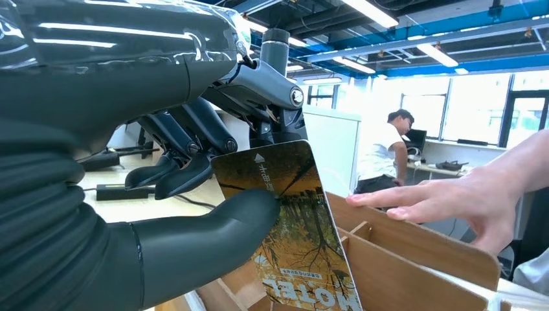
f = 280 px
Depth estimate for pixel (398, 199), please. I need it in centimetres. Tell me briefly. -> Along the camera's viewing axis, pixel (398, 199) is 24.5 cm out.
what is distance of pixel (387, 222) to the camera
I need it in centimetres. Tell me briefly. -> In camera coordinates, pixel (387, 222) has a depth of 21.7 cm.
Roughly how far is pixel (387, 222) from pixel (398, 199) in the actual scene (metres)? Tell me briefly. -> The estimated distance from pixel (398, 199) to pixel (387, 222) is 0.037 m.
